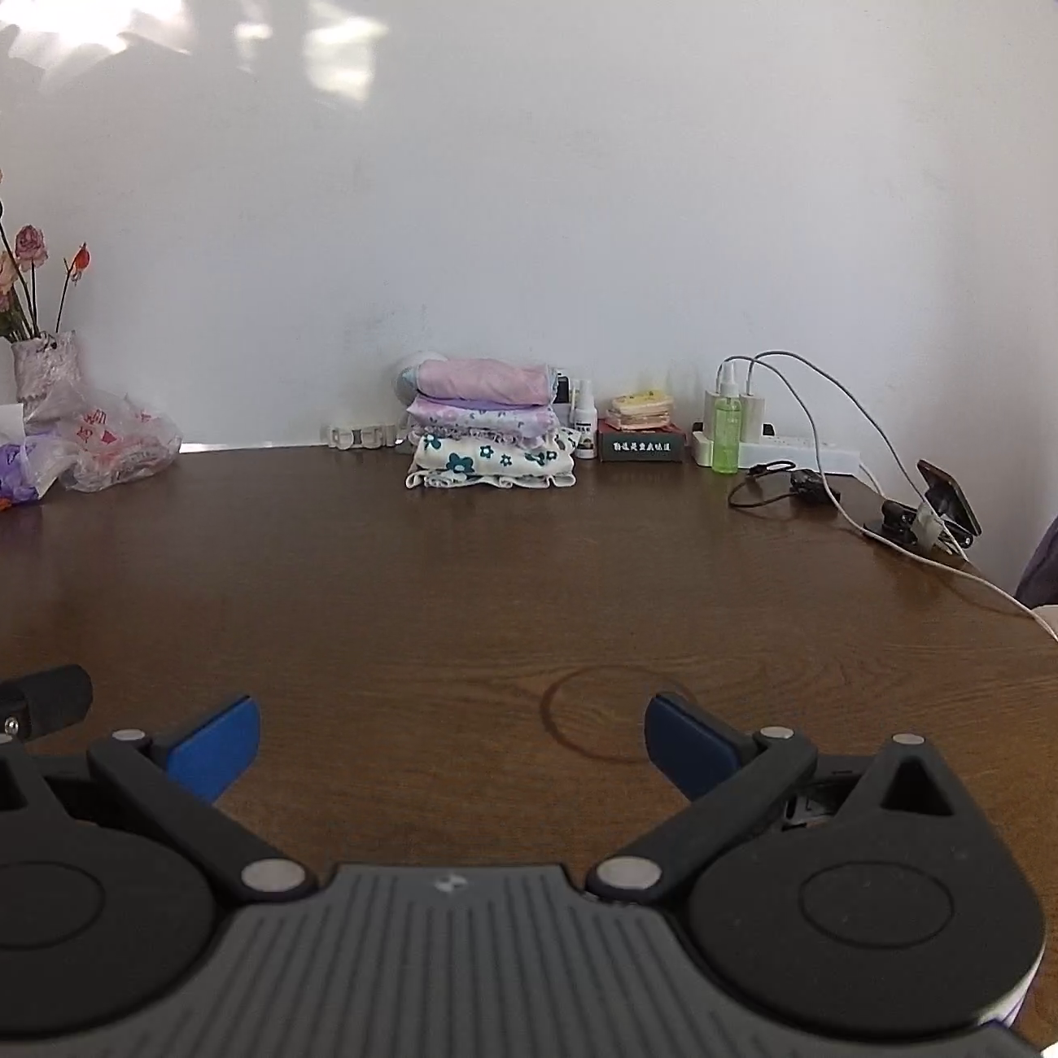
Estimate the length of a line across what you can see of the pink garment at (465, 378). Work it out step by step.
Real span ≈ 13.7 cm
Endpoints: (418, 374), (552, 386)
Apparent span = √((552 - 418)² + (386 - 374)²) = 135 px
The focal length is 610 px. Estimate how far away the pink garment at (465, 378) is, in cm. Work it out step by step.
Distance = focal length · real span / apparent span = 610 · 13.7 / 135 = 61.9 cm
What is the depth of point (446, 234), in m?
0.734
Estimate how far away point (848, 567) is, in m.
0.399
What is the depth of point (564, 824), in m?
0.210
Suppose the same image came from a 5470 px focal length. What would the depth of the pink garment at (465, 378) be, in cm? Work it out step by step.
Distance = focal length · real span / apparent span = 5470 · 13.7 / 135 = 555.1 cm
